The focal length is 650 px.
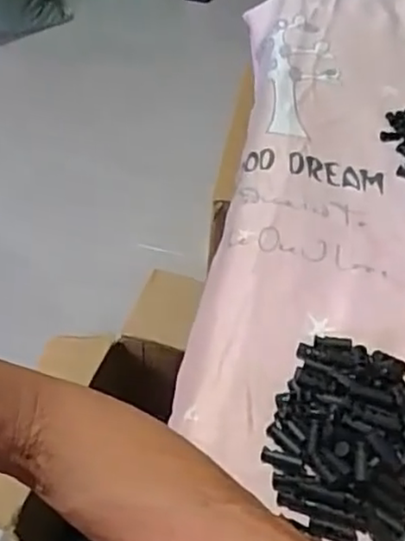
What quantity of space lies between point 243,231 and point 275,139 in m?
0.11

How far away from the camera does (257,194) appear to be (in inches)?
21.11

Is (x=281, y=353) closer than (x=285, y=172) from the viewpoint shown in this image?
Yes

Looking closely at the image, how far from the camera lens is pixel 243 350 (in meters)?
0.44

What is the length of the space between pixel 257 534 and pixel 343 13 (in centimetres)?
63.7

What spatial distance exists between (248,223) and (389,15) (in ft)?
1.28

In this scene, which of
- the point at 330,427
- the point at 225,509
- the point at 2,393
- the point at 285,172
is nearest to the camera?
the point at 225,509

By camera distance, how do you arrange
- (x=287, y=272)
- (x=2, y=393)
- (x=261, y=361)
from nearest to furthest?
(x=2, y=393), (x=261, y=361), (x=287, y=272)

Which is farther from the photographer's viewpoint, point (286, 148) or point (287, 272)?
point (286, 148)

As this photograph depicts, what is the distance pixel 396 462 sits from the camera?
0.38 m

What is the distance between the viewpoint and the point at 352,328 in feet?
1.48

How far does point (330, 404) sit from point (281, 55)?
41.9 cm

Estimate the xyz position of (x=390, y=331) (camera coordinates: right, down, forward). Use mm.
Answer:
(125, 41, 450)

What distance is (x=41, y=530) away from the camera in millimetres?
840

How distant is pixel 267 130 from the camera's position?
23.11 inches

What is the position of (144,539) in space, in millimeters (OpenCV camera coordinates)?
(-29, 133, 322)

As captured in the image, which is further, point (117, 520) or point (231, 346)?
point (231, 346)

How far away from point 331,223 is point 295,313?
9.7 centimetres

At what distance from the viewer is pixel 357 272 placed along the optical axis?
489 millimetres

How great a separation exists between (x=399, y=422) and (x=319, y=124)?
30.0cm

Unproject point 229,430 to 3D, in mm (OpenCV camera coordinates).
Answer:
(16, 98, 403)

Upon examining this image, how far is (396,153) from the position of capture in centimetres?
57.6

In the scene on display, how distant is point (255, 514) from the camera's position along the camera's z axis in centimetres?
31.8
